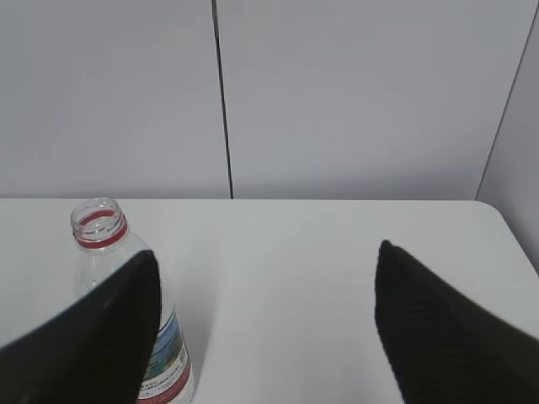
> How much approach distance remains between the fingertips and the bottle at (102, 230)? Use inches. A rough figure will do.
5
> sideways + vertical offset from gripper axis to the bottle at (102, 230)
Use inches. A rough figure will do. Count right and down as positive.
-4, 2
